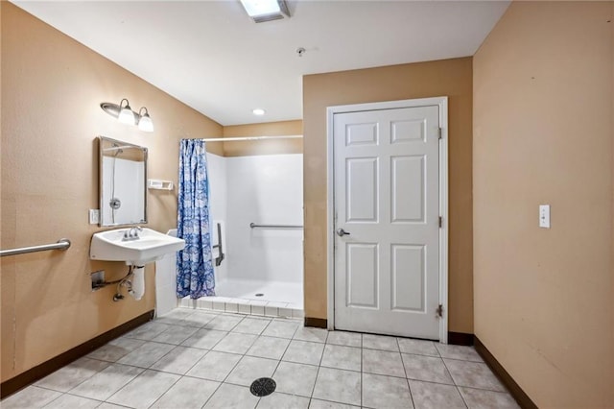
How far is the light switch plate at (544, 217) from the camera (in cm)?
119.2
